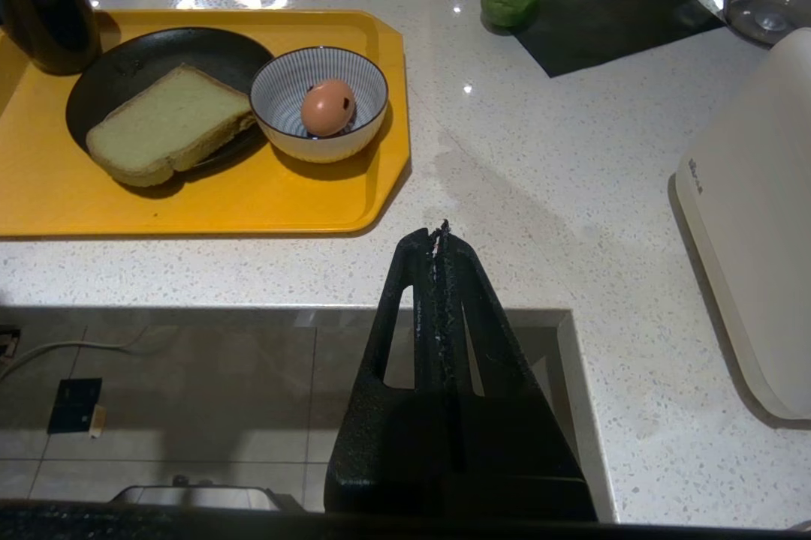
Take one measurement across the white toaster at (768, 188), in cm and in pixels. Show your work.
Real size ≈ 23.6 cm
Edge pixels: (768, 53), (768, 412)
Size in pixels = 412 − 53 = 359 px
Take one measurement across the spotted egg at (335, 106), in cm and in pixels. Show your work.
Real size ≈ 4.8 cm
Edge pixels: (301, 113), (355, 102)
Size in pixels = √((355 − 301)² + (113 − 102)²) = 55 px
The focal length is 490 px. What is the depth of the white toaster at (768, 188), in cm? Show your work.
Depth = focal length × real size / size in pixels = 490 × 23.6 / 359 = 32.2 cm
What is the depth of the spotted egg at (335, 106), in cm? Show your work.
Depth = focal length × real size / size in pixels = 490 × 4.8 / 55 = 42.8 cm
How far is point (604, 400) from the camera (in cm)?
33.4
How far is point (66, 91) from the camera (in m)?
0.483
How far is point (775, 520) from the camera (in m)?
0.298
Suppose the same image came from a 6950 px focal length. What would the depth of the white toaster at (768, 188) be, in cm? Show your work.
Depth = focal length × real size / size in pixels = 6950 × 23.6 / 359 = 456.9 cm
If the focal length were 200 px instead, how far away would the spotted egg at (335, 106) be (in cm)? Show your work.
Depth = focal length × real size / size in pixels = 200 × 4.8 / 55 = 17.5 cm
